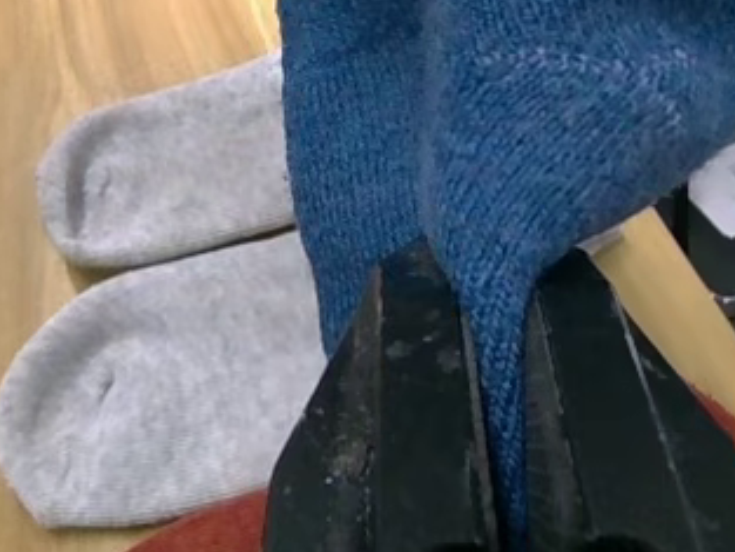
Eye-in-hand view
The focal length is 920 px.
Q: The surface at x=174, y=550 is how far from the surface at x=522, y=50 in meters? A rough figure will do.
A: 0.21
Q: From the viewpoint of this shot, is the surface at x=203, y=409 under 0.12 m away?
A: no
Q: Tell me how far it is between the surface at x=252, y=15 and the blue sock seen at x=583, y=52. Measure in meters. A rough figure will do. Don't guess: give 'none' if it isn't shown.
A: 0.34
